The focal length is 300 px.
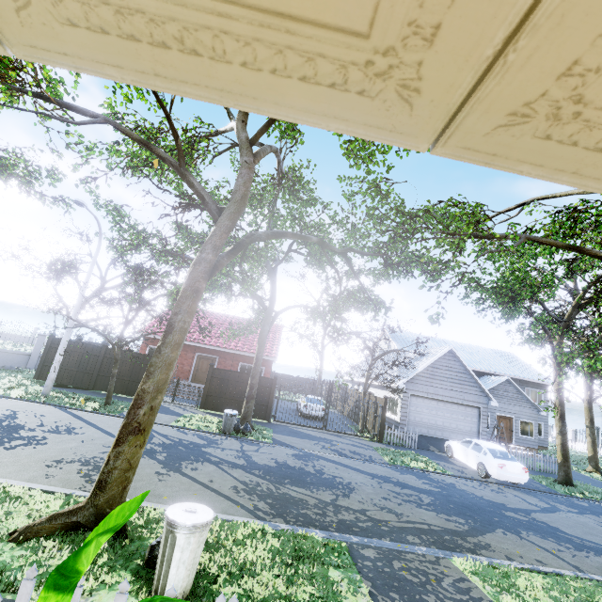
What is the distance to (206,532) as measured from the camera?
415 centimetres

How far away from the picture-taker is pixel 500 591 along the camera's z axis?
551 centimetres

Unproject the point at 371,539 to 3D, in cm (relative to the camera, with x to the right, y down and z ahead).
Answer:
(155, 528, 667)

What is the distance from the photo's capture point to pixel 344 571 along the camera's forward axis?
206 inches

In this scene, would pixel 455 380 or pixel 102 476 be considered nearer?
pixel 102 476

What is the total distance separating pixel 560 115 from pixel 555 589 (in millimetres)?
9222

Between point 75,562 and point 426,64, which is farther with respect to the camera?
point 75,562

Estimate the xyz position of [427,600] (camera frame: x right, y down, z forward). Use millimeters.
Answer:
(2036, 4821, 4844)

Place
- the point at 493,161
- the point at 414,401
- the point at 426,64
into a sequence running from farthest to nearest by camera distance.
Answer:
the point at 414,401 → the point at 493,161 → the point at 426,64

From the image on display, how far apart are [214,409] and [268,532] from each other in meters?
12.1

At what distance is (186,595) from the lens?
13.0ft

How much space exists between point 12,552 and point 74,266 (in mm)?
43740

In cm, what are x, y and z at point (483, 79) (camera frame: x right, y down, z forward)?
(34, -41, 56)

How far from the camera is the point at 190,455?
9719mm

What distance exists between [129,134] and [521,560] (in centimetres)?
1425

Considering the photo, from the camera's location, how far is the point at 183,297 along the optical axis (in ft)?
20.0

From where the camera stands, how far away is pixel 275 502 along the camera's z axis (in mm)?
7520

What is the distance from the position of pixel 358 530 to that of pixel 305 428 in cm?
1088

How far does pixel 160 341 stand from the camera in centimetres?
584

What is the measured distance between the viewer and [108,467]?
17.1 feet

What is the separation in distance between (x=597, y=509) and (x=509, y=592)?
1164 cm

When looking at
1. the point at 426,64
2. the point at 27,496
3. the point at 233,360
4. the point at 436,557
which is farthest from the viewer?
the point at 233,360

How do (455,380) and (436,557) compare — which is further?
(455,380)
